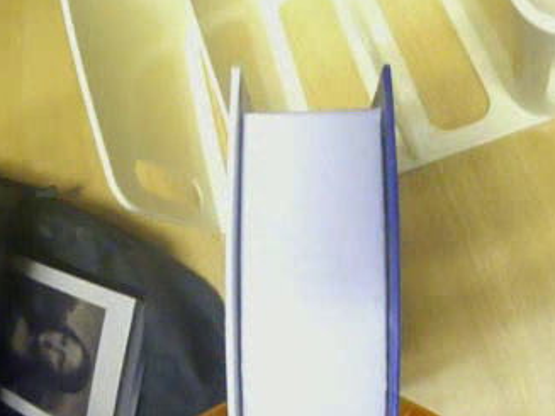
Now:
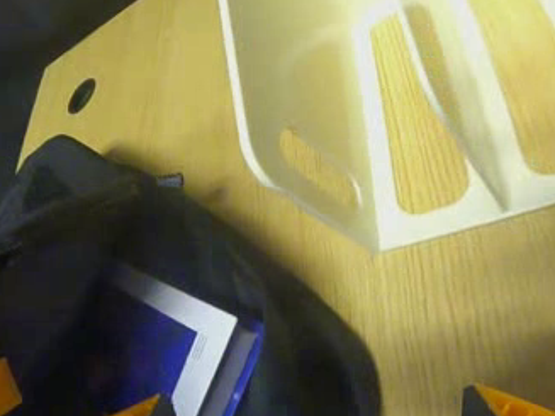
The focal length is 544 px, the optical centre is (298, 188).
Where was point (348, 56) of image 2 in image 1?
[179, 71]
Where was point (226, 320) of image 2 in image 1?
[121, 298]
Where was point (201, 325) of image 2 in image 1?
[102, 302]
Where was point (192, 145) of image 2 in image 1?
[54, 144]
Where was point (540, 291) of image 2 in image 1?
hidden
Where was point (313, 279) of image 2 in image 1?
[175, 256]
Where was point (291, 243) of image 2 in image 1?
[153, 229]
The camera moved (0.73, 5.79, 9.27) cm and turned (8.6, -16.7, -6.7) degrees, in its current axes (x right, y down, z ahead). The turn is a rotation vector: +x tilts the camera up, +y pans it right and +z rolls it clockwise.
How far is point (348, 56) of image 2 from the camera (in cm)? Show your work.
Same point in image 1: (179, 71)
Lens distortion: too large to triangulate
Depth ≈ 37.1 cm
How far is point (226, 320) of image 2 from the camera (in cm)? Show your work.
Same point in image 1: (121, 298)
Lens distortion: too large to triangulate
Depth ≈ 30.6 cm
